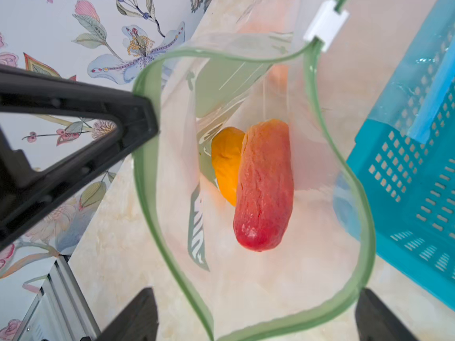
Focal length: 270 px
Q1. Is the bag at (259, 278) located at a straight-line distance of at most 40 centimeters from the gripper's fingertips?
A. No
B. Yes
A1. B.

Q2. In image coordinates, must the mango at (263, 183) move up or down to reach the bag at (259, 278)?
A. down
B. up
A2. A.

Q3. Judging by depth from the camera, is the mango at (263, 183) farther or closer than the bag at (259, 278)?
A. closer
B. farther
A3. A.

